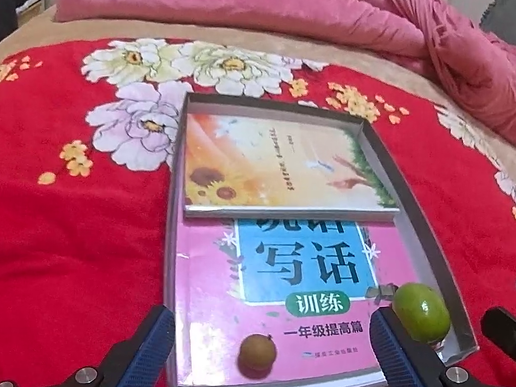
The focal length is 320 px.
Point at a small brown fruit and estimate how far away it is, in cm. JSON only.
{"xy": [256, 354], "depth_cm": 17.5}
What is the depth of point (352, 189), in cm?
30.5
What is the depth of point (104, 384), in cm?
7.0
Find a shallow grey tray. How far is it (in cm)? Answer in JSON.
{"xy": [426, 235], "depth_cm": 27.5}
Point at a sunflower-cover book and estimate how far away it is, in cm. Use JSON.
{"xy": [281, 168], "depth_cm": 30.0}
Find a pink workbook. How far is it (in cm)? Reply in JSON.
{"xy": [205, 286], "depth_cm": 21.6}
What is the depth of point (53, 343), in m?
0.162
